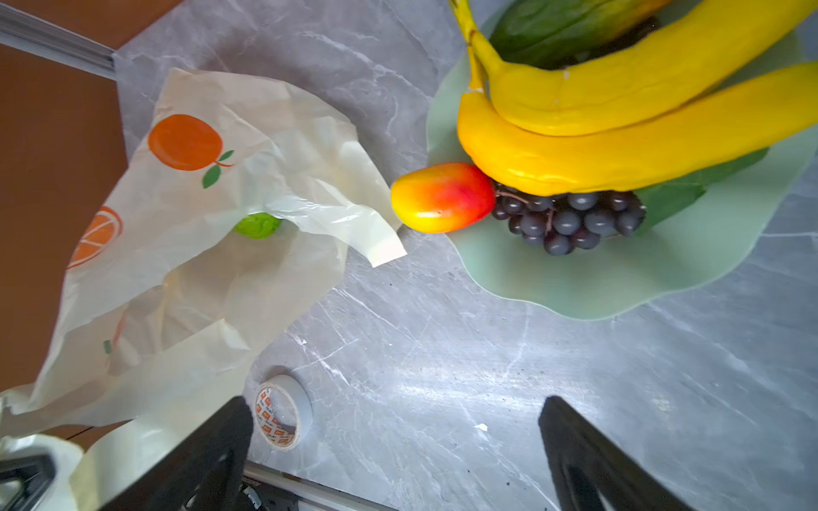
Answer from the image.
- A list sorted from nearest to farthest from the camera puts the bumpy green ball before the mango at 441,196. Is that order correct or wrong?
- Wrong.
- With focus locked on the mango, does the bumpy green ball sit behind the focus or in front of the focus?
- Behind the focus.
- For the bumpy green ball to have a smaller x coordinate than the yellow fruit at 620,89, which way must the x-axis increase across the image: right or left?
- Right.
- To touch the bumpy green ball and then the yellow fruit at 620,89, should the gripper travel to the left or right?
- Right.
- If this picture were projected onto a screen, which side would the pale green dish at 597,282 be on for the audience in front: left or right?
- Right.
